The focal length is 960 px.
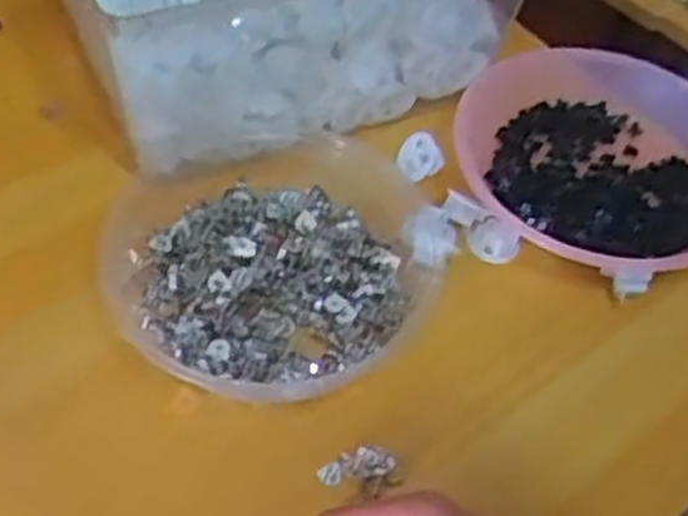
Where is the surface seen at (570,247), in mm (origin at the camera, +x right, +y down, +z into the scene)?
(134, -6, 572)

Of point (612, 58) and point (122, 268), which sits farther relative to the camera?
point (612, 58)

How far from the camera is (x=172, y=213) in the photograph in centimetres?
59.1

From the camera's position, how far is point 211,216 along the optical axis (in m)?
0.59

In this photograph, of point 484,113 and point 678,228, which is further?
point 484,113

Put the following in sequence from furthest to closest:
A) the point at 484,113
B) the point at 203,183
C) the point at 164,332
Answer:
the point at 484,113
the point at 203,183
the point at 164,332

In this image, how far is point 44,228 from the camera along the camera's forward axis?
56.7cm

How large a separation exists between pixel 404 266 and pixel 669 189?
19.6 centimetres

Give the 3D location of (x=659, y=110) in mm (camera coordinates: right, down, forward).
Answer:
(220, -103, 675)

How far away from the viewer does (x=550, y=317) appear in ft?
1.94

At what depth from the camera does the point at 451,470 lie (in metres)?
0.50

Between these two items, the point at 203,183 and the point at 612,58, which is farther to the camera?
the point at 612,58

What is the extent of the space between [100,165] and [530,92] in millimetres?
299

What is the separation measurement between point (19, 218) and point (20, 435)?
13.8 cm

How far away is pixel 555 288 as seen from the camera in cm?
60.4

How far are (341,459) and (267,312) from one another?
0.10m

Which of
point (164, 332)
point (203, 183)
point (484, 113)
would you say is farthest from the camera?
point (484, 113)

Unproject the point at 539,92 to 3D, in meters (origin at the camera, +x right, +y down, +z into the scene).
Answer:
(0.138, -0.117, 0.680)

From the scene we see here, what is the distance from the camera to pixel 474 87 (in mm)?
648

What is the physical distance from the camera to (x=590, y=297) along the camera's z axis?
1.954 feet

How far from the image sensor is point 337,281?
558 mm

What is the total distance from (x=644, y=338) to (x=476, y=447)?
5.11 inches

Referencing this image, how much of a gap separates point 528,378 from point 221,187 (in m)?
0.22
